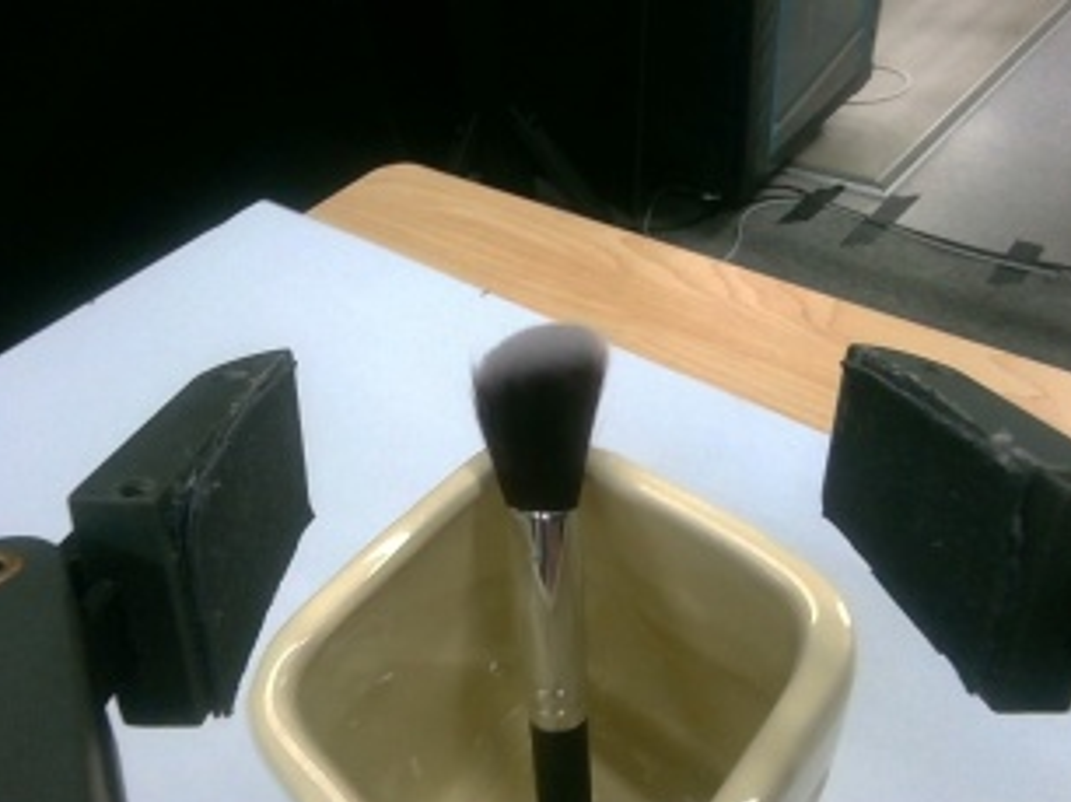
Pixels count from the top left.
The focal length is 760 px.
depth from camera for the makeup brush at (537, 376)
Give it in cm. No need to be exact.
13 cm

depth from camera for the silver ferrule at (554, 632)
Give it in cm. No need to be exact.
15 cm

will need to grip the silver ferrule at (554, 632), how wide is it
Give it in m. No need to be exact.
0.01 m

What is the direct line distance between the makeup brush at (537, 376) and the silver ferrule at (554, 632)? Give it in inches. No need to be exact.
2 in

